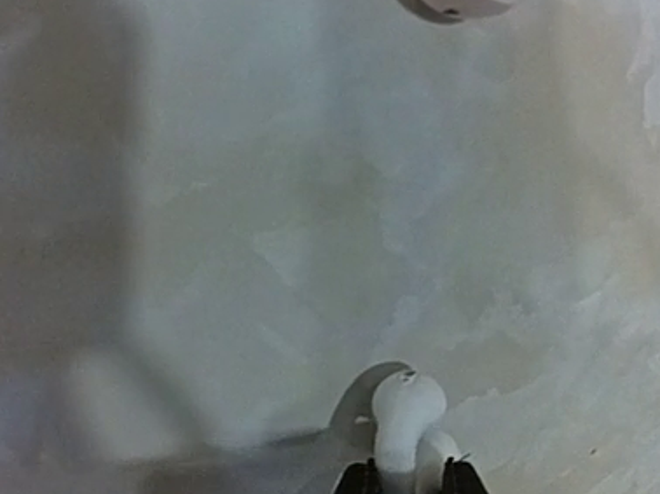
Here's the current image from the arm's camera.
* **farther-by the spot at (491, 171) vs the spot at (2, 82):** 0.033m
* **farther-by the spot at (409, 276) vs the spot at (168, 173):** 0.021m
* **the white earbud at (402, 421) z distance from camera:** 0.099m
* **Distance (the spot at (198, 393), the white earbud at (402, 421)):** 0.034m
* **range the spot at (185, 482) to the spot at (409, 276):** 0.054m
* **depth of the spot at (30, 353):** 0.080m
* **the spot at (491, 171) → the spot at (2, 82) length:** 0.077m
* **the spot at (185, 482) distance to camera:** 0.098m
